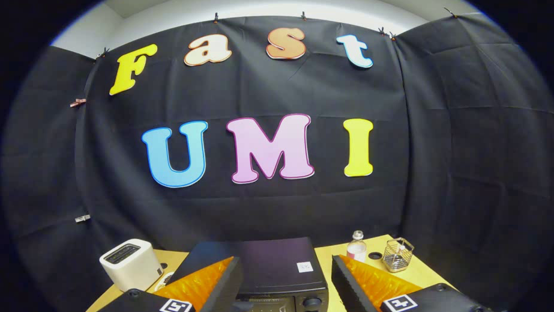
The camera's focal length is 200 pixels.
Query: Distance of the spot at pixel <374, 293> from camera < 0.2 meters? Yes or no?
Result: yes
Query: what is distance of the spot at pixel <190, 310> to the camera
Give it in m.
Result: 0.055 meters
Query: Estimate how far the spot at pixel <233, 236> lies from the spot at pixel <129, 187> in the physical scene. Give it in m.
Result: 0.604 meters
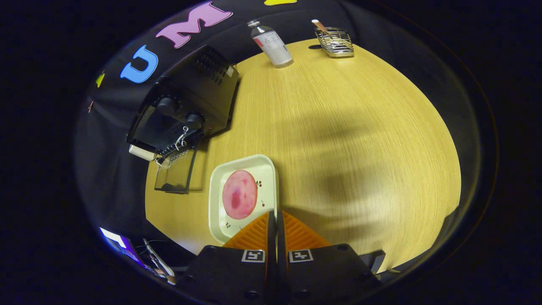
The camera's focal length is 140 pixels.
Query: Distance of the food located at <240, 194> from camera < 0.3 meters? Yes or no?
Result: yes
Query: what is distance of the spot at pixel <209, 77> to the camera
Give it in m.
Result: 0.234 meters
Query: Estimate how far the spot at pixel <245, 244> lies from the spot at pixel <321, 218> in the physical scene. Give it in m.
Result: 0.109 meters
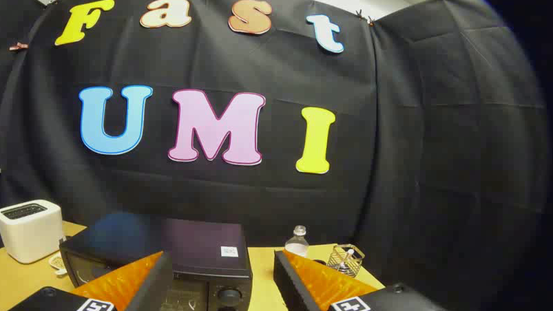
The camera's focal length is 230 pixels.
Query: Distance of the spot at pixel <257, 33> from camera < 0.5 meters? Yes or no?
Result: no
Query: what is distance of the spot at pixel <292, 18> to the camera
Give it in m.
Result: 0.930 meters
Query: Estimate how far the spot at pixel <220, 121> lies from the spot at pixel <292, 18> in the physical scene. Give it in m.
Result: 0.715 meters
